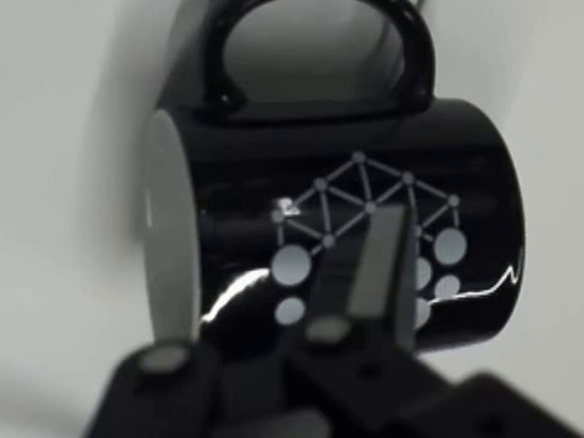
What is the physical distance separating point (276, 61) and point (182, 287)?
8.8 centimetres

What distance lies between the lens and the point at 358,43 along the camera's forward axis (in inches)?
12.22

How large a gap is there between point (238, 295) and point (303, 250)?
0.02 m

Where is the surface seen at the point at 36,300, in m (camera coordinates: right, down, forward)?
(-0.082, 0.026, 0.330)

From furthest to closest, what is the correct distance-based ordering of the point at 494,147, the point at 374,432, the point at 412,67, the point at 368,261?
the point at 412,67, the point at 494,147, the point at 368,261, the point at 374,432

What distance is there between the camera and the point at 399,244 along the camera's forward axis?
0.14 meters

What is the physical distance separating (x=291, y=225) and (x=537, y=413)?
0.15 m

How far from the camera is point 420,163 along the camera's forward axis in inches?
10.21

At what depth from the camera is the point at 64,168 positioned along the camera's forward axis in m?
0.31

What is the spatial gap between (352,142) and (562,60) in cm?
12.5

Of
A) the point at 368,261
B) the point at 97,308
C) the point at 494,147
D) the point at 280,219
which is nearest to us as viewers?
the point at 368,261

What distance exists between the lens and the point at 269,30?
30.0 centimetres

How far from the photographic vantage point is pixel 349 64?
1.030 feet

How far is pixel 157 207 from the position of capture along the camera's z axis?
30.1 cm

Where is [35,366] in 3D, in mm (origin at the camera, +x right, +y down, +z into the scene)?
(-85, 50, 345)

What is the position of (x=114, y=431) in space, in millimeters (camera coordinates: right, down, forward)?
(-18, 22, 104)

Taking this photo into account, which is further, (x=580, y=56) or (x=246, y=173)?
(x=580, y=56)

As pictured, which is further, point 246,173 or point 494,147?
point 494,147

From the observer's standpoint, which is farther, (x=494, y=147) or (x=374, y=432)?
(x=494, y=147)

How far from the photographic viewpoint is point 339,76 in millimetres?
315

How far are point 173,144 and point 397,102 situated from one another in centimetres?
7.2

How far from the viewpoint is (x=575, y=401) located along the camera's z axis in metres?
0.46

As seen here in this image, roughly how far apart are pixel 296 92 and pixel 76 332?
0.11 metres
